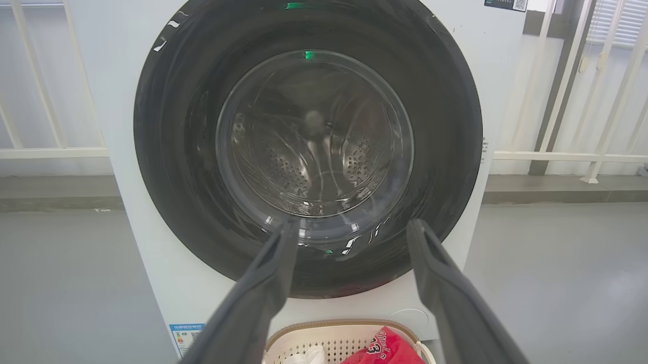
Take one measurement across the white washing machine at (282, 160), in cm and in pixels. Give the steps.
Actual size ≈ 67.4 cm
Edges: (111, 160), (490, 160)
Size in the image = 490 − 111 = 379 px
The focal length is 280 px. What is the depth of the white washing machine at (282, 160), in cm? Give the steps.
Distance from the camera = focal length × actual size ÷ size in the image = 280 × 67.4 ÷ 379 = 49.8 cm
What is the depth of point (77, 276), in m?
0.83
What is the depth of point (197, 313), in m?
0.65
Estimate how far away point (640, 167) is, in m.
1.70
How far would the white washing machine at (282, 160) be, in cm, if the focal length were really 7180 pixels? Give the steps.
Distance from the camera = focal length × actual size ÷ size in the image = 7180 × 67.4 ÷ 379 = 1276.9 cm
